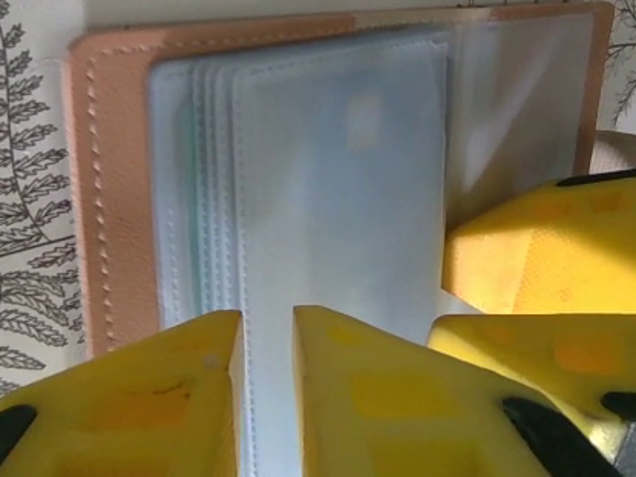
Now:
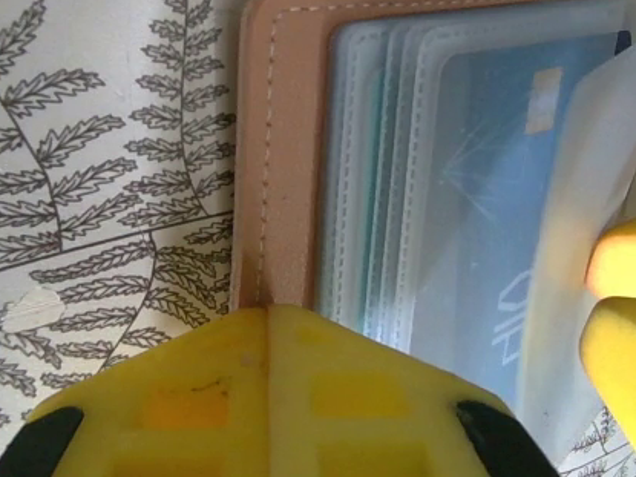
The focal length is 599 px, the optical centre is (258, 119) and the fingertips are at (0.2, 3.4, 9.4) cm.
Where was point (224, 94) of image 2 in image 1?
[52, 132]
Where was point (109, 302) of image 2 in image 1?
out of view
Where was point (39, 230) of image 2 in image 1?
out of view
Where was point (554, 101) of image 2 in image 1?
[374, 122]
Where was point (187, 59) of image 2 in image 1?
[12, 104]
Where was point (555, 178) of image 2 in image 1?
[386, 186]
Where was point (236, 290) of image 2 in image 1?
[86, 308]
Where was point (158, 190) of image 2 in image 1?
out of view
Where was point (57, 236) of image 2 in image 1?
out of view
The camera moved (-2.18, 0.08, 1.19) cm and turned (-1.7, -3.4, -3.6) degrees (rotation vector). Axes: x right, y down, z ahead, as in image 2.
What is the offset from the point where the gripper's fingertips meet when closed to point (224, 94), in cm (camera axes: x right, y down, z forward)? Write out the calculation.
In image 1: (52, 132)
Lens distortion: small
Corrected for the turn = (52, 132) rotated by (1.7, 3.4, 3.6) degrees = (91, 103)
Shift in x = 91 - 224 = -133 px
Pixels from centre = 91 - 258 = -167 px
Depth = (focal length × move right - pixels from centre × move ahead) / shift = (599 × (-2.18) - (-167) × 1.19) / (-133) = (-1305.82 - (-198.73)) / (-133) = -1107.09 / (-133) = 8.3 cm
Right of the camera = (x - centre x) × depth / focal length = (224 - 258) × 8.3 / 599 = -0.5 cm
Down from the camera = (y - centre y) × depth / focal length = (94 - 119) × 8.3 / 599 = -0.3 cm
Offset = (right, down, depth) - fingertips = (-0.5, -0.3, 8.3) - (0.2, 3.4, 9.4) = (-0.7, -3.7, -1.1) cm
Between the fingers? no
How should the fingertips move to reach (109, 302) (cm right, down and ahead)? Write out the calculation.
In image 1: out of view, so can't triangulate
Depth ≈ 8.2 cm
Right of the camera = (x - centre x) × depth / focal length = (109 - 258) × 8.2 / 599 = -2.0 cm
Down from the camera = (y - centre y) × depth / focal length = (302 - 119) × 8.2 / 599 = 2.5 cm
Offset = (right, down, depth) - fingertips = (-2.0, 2.5, 8.2) - (0.2, 3.4, 9.4) = (-2.2, -0.9, -1.2) cm
Between the fingers? maybe
